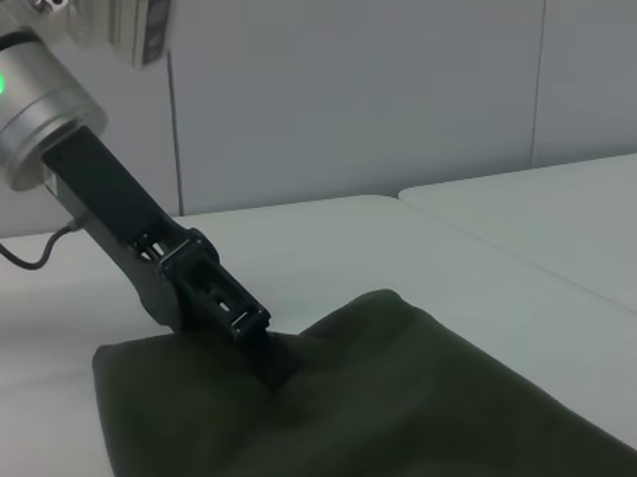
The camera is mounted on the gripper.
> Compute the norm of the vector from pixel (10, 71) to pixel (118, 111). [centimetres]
~32.1 centimetres
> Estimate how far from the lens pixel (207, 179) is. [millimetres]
Approximately 810 millimetres.
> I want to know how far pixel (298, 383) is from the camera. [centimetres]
46.5 centimetres.
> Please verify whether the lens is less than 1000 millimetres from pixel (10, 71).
Yes
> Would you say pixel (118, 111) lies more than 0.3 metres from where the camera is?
Yes
